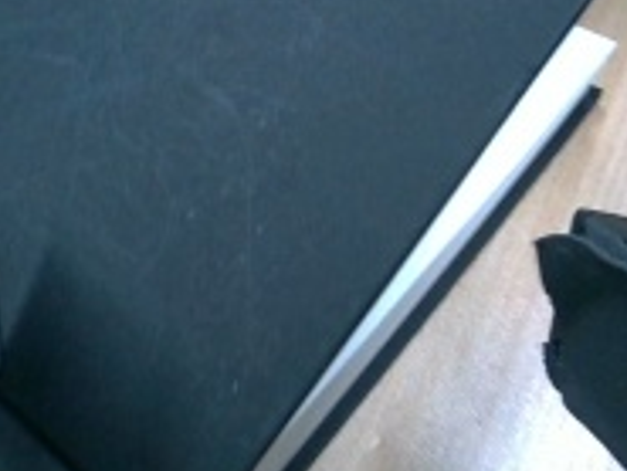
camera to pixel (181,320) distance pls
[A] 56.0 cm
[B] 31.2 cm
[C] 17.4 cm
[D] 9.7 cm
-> D
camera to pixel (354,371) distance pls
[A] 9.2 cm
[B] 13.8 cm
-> B
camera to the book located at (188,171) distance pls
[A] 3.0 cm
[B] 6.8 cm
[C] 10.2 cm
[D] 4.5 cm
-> C
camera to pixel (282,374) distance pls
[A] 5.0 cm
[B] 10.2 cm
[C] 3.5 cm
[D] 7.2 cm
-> B
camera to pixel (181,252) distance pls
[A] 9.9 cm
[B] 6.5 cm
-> A
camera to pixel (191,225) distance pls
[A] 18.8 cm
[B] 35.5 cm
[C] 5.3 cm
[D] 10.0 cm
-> D
